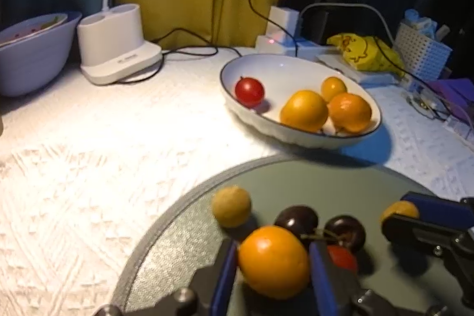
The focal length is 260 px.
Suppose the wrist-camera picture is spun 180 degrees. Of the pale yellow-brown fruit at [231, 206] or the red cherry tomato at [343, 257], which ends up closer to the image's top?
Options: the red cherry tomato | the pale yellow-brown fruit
the red cherry tomato
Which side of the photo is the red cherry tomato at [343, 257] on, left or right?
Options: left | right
right
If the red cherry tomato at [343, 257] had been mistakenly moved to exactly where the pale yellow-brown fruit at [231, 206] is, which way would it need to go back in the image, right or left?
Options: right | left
right
